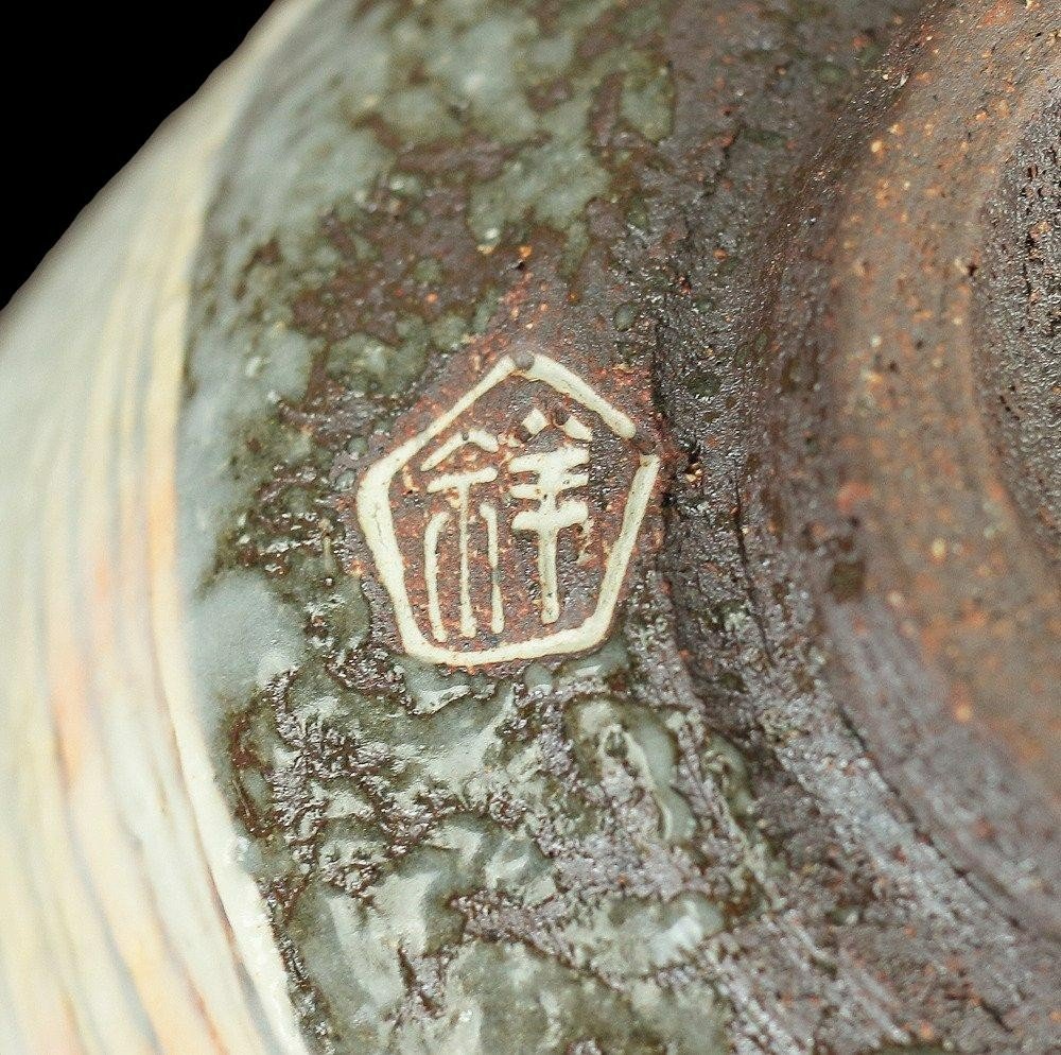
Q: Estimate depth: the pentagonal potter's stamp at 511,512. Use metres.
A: approximately 0.071 metres
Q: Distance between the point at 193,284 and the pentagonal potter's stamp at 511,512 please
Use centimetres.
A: approximately 1.8 centimetres
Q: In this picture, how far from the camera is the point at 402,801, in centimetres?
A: approximately 7.0 centimetres
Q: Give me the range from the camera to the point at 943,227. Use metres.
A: approximately 0.068 metres
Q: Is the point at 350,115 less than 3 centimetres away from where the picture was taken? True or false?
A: false
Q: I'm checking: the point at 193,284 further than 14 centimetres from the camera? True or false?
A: false
